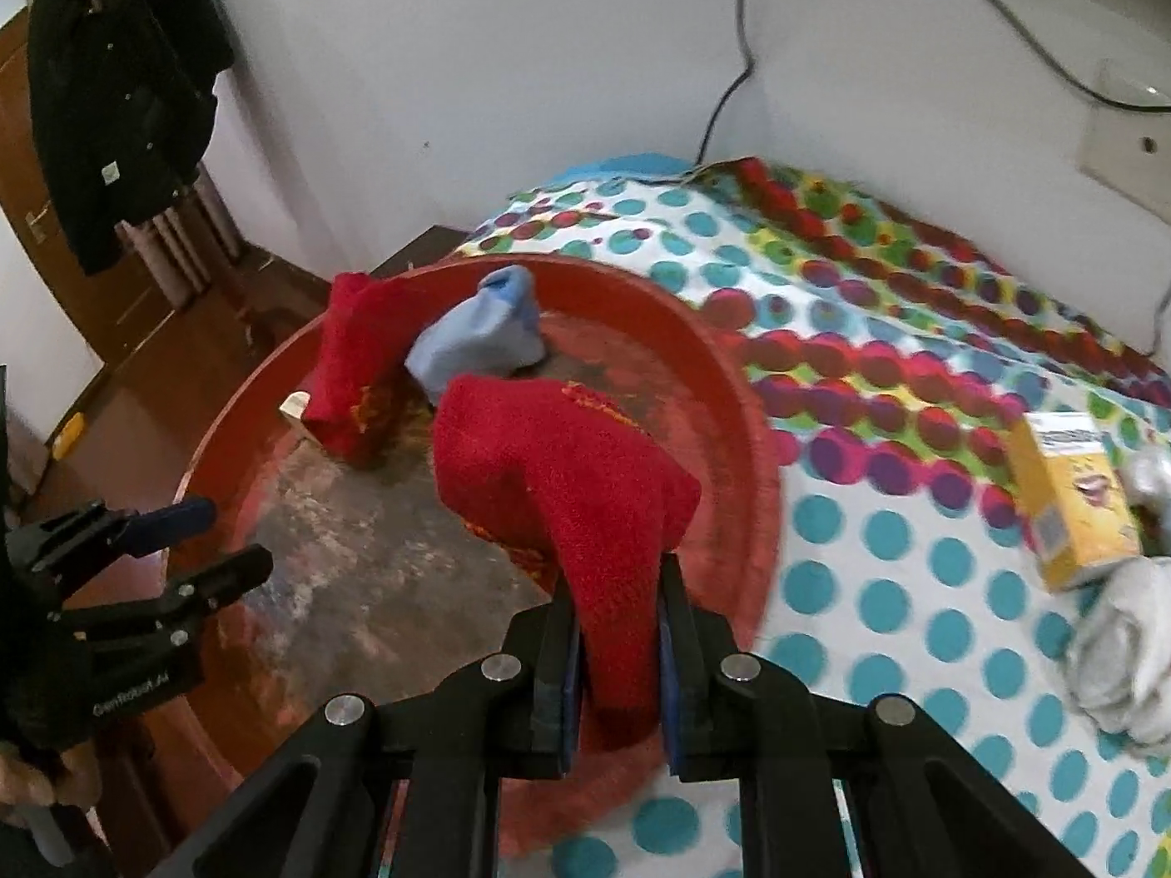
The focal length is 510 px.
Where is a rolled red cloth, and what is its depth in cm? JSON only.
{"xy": [354, 356], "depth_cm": 23.5}
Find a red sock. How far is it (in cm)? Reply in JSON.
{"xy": [570, 473], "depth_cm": 9.9}
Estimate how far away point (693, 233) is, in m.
0.326
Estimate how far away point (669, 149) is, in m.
0.404
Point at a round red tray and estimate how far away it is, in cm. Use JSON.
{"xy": [732, 406], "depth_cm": 21.8}
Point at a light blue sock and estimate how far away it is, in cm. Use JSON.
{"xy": [483, 335], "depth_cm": 24.4}
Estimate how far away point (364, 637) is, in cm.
20.3
